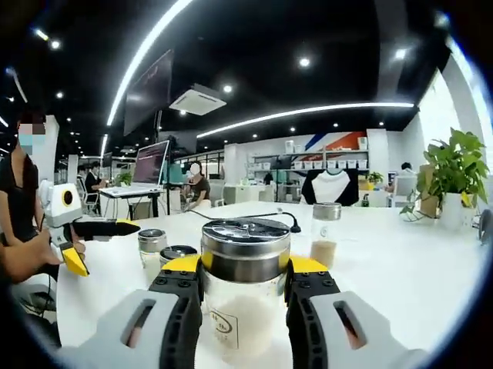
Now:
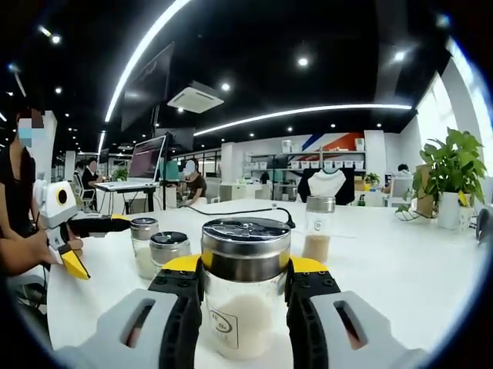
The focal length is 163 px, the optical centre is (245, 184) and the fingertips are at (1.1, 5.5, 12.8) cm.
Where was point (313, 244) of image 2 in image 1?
[320, 250]
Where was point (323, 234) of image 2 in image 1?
[329, 239]
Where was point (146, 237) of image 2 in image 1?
[154, 250]
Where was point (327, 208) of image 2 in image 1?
[334, 216]
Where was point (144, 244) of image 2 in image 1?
[152, 256]
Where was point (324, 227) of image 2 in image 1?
[330, 231]
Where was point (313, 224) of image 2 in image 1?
[320, 230]
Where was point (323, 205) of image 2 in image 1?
[330, 214]
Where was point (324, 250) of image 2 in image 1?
[331, 256]
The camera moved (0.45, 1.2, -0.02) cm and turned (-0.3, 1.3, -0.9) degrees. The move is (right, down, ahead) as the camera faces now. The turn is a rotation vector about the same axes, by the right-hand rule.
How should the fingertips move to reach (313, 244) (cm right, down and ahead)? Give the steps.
In image 1: (320, 250)
Lens distortion: too large to triangulate
Depth: about 25.2 cm
Right of the camera: about 12.0 cm
Down from the camera: about 10.4 cm
From the fingertips = (right, down, depth) - fingertips = (12.0, 10.4, 25.2) - (1.1, 5.5, 12.8) = (10.9, 4.9, 12.4) cm
Between the fingers? no
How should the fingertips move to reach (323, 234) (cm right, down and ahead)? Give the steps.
In image 1: (329, 239)
Lens distortion: too large to triangulate
Depth: about 24.4 cm
Right of the camera: about 13.4 cm
Down from the camera: about 8.4 cm
From the fingertips = (right, down, depth) - fingertips = (13.4, 8.4, 24.4) - (1.1, 5.5, 12.8) = (12.3, 2.9, 11.6) cm
Between the fingers? no
